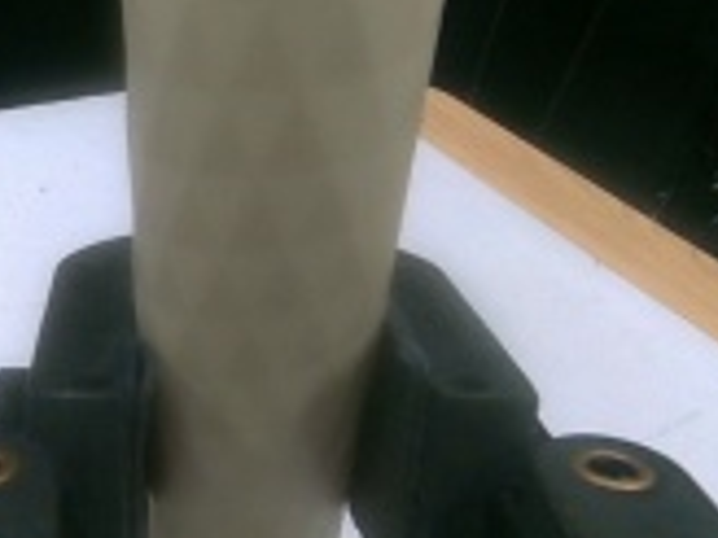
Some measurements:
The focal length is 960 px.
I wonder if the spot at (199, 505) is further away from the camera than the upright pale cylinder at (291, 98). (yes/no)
Yes

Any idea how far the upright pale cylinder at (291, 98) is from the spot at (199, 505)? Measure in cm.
4.5 centimeters

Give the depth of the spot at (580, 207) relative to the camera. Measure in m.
0.515 meters

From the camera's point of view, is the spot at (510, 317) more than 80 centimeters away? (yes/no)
No

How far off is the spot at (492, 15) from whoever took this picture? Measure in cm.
142.5 centimeters

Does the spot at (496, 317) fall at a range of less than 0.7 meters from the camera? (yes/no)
Yes

